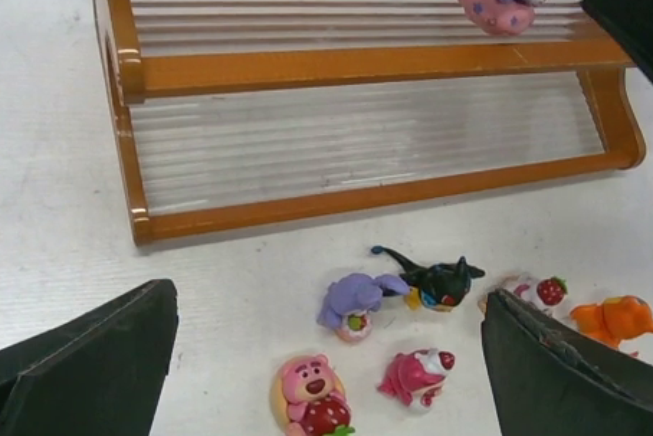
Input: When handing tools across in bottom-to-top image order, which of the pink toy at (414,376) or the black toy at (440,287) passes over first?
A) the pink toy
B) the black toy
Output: A
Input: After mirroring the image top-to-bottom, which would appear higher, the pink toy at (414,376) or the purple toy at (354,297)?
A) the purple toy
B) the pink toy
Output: B
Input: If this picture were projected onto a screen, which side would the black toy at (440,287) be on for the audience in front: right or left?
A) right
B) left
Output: A
